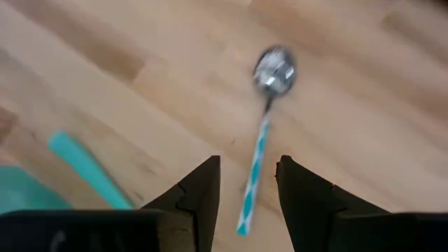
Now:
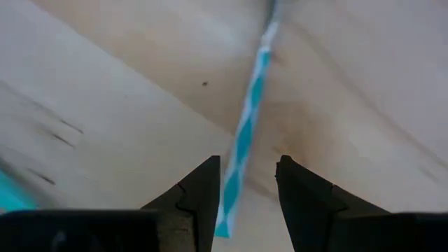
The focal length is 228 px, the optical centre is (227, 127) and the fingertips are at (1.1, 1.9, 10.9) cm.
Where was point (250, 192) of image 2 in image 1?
[260, 207]
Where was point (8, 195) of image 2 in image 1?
[121, 202]
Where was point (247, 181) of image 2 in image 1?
[258, 199]
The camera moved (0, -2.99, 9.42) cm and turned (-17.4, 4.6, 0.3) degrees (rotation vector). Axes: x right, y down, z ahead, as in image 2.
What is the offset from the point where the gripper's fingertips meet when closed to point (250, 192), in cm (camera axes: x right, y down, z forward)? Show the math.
Same point in image 1: (260, 207)
Lens distortion: small
Without the rotation = (260, 207) rotated by (17.4, -4.6, -0.3) degrees = (240, 134)
Disparity in y = 134 − 192 = -58 px
Pixels from centre = 134 − 127 = 7 px
Depth = (focal length × move down − pixels from centre × move ahead) ÷ disparity = (228 × (-2.99) − 7 × 9.42) ÷ (-58) = (-681.72 − 65.94) ÷ (-58) = -747.66 ÷ (-58) = 12.9 cm
Right of the camera = (x − centre x) × depth ÷ focal length = (250 − 227) × 12.9 ÷ 228 = 1.3 cm
Down from the camera = (y − centre y) × depth ÷ focal length = (192 − 127) × 12.9 ÷ 228 = 3.7 cm
Offset = (right, down, depth) − fingertips = (1.3, 3.7, 12.9) − (1.1, 1.9, 10.9) = (0.2, 1.8, 2.0) cm
Would closing now pinch that exact spot? no
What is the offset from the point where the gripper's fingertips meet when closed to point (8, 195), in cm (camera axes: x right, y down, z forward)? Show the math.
Same point in image 1: (121, 202)
Lens distortion: small
Without the rotation = (121, 202) rotated by (17.4, -4.6, -0.3) degrees = (104, 132)
Disparity in x = 104 − 8 = 96 px
Pixels from centre = 104 − 227 = -123 px
Depth = (focal length × move right − pixels from centre × move ahead) ÷ disparity = (228 × 0 − (-123) × 9.42) ÷ 96 = (0 − (-1158.66)) ÷ 96 = 1158.66 ÷ 96 = 12.1 cm
Right of the camera ≈ -11.8 cm
Down from the camera ≈ 3.7 cm
Offset = (right, down, depth) − fingertips = (-11.8, 3.7, 12.1) − (1.1, 1.9, 10.9) = (-12.9, 1.8, 1.2) cm
Would closing now pinch that exact spot? no
